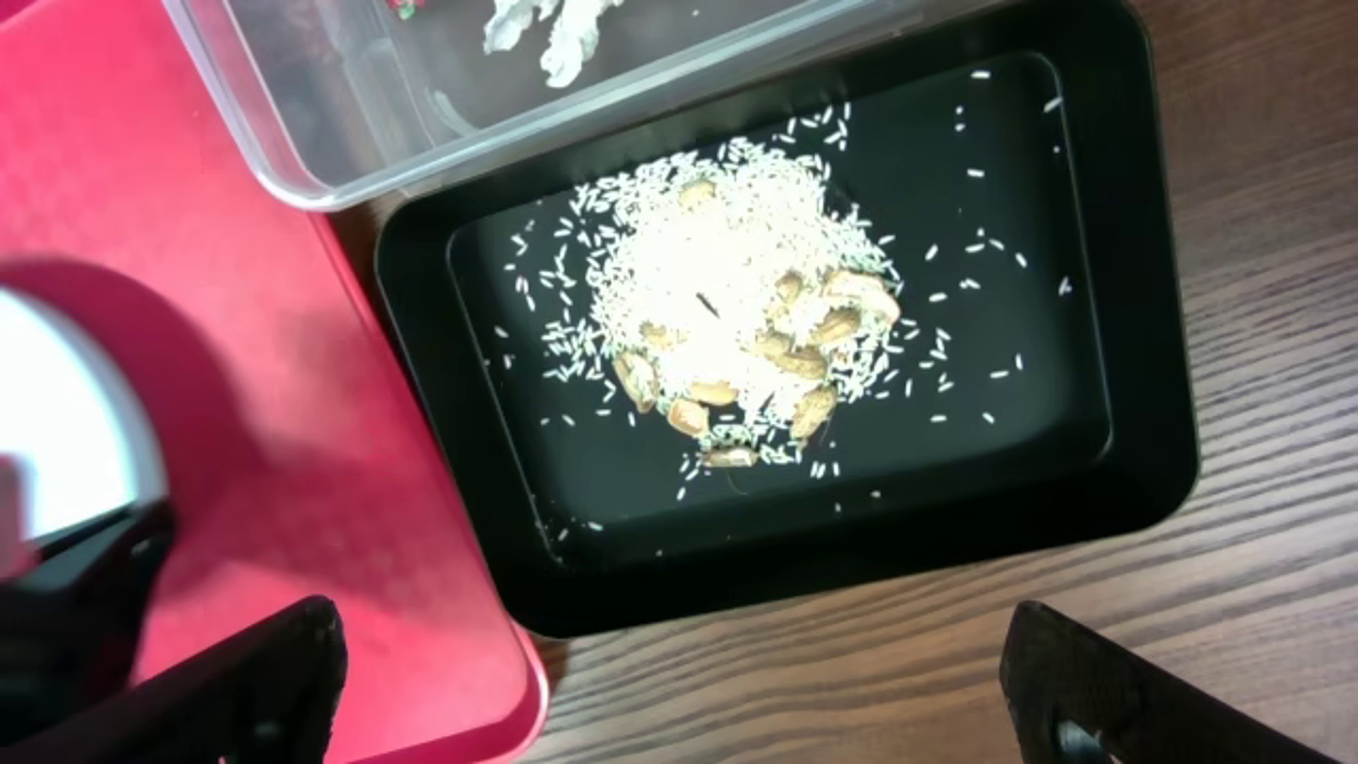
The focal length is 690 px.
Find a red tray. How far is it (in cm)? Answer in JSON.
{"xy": [196, 272], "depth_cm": 30.7}
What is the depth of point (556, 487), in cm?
31.0
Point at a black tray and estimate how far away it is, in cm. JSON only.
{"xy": [968, 489], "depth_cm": 28.6}
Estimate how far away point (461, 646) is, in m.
0.338
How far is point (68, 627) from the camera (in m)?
0.227
